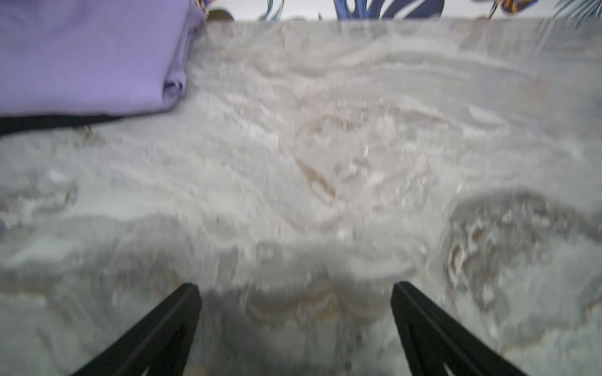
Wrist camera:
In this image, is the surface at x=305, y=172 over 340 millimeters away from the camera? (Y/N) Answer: N
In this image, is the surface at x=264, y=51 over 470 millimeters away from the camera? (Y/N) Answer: N
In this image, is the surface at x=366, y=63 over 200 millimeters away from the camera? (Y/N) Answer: Y
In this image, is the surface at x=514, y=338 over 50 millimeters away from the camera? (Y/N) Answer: Y
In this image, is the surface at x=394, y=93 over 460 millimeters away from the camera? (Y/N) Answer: N
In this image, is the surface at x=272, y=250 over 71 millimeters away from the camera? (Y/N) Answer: Y
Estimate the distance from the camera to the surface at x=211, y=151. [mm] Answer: 183 millimeters, roughly.
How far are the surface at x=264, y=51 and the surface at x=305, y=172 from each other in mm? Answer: Looks like 197 millimeters.
